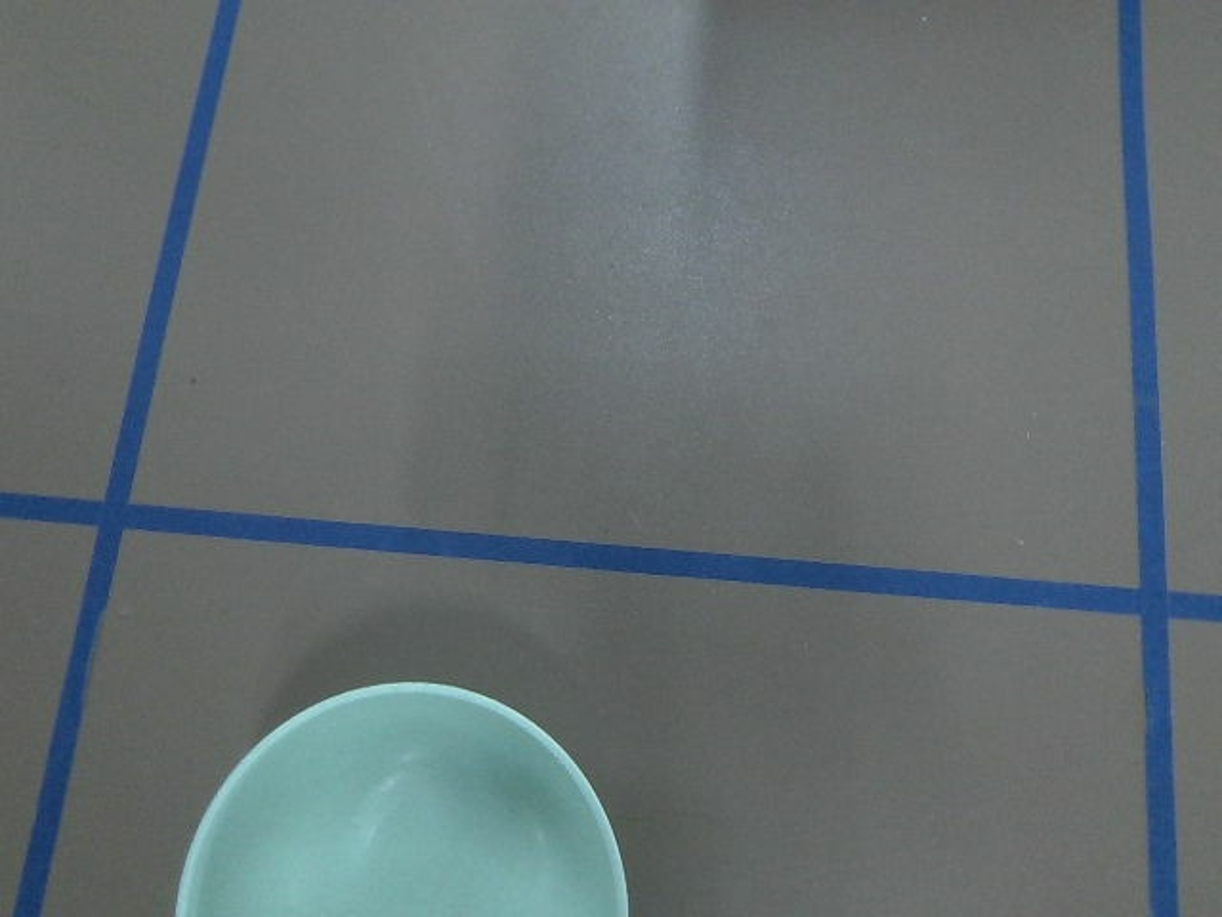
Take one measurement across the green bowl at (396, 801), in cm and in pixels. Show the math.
Physical span ~ 11.6 cm
Opposite edges: (214, 800), (596, 800)
Span in pixels = 596 - 214 = 382 px
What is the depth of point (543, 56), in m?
0.385
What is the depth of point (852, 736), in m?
0.323
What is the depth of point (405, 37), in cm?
38.9
